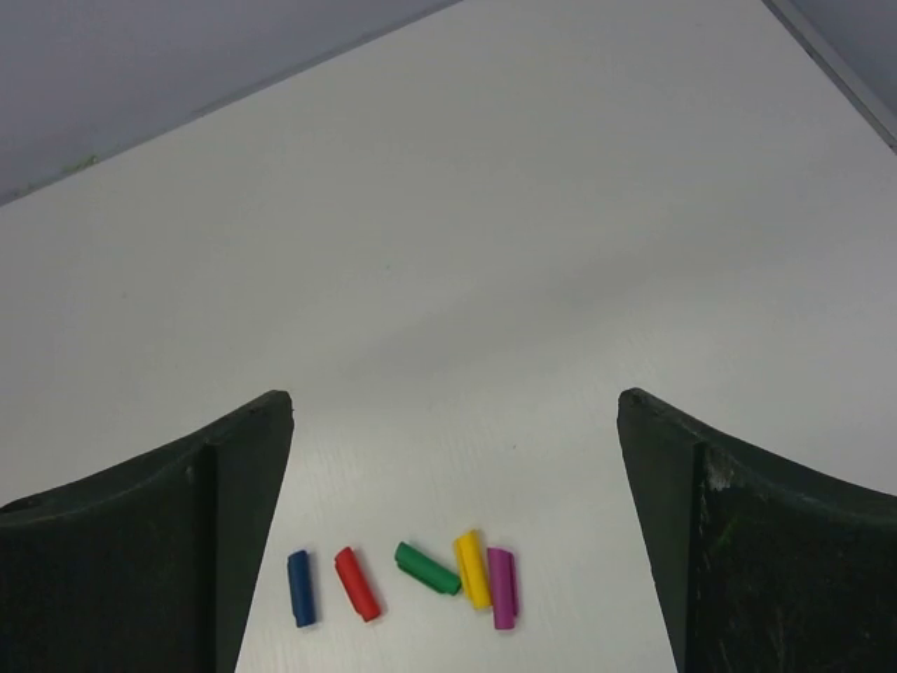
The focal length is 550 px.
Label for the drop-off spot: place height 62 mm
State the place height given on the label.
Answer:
62 mm
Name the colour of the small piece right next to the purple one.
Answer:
Yellow
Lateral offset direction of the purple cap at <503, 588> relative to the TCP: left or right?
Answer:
Looks like right.
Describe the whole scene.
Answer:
Several small, colourful cylindrical pieces that look like pen caps lie on a plain pale surface. Two dark gripper fingers reach in from the lower left and lower right corners. The rest of the surface is mostly empty, with grey areas beyond its edges at the top.
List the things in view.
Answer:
A blue, a red, a green, a yellow and a purple cylindrical piece lie on a pale surface between two dark gripper fingers.
